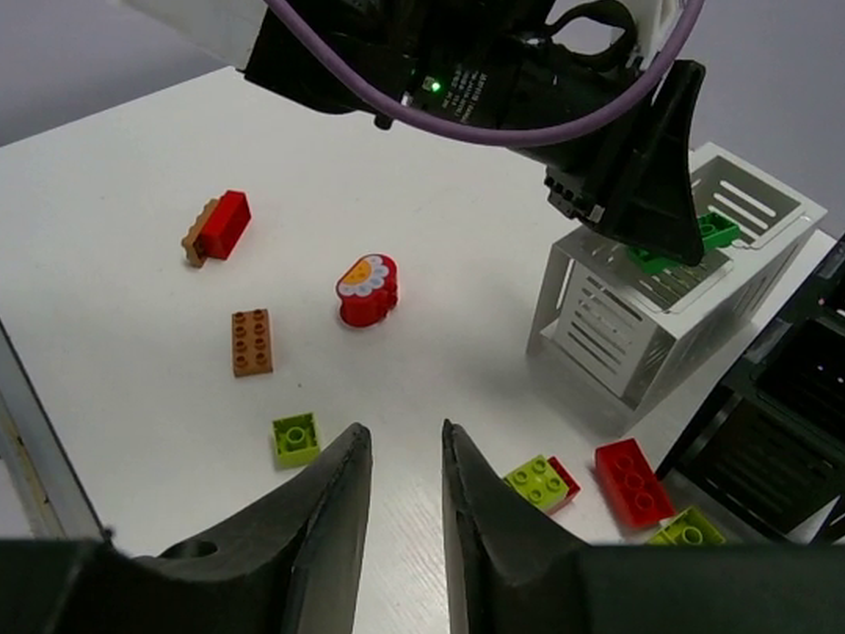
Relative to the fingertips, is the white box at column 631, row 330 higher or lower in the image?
Higher.
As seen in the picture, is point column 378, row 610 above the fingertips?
Nope.
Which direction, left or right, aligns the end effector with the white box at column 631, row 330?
Right.
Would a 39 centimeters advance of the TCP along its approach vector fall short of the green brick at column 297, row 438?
Nope.
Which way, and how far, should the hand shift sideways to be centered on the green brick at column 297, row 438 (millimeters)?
Left by 98 millimeters.
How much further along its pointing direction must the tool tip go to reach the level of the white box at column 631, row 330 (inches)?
8.1 inches.
